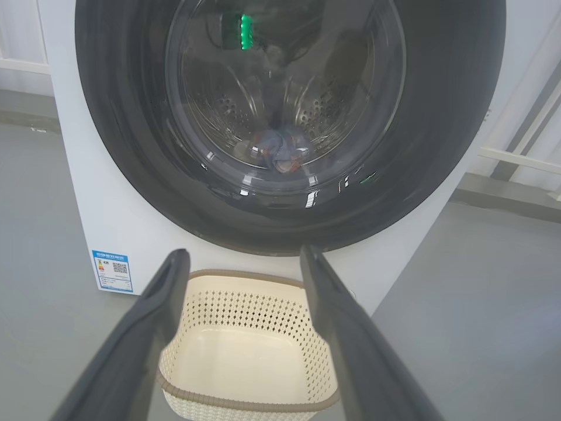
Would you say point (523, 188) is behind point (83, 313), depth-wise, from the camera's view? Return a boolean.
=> True
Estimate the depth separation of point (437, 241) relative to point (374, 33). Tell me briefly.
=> 69.4 centimeters, approximately.
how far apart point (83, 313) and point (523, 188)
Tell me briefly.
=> Close to 178.0 centimeters.
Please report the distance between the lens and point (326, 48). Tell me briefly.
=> The depth is 33.9 centimeters.
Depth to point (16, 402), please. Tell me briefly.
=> Close to 38.3 centimeters.
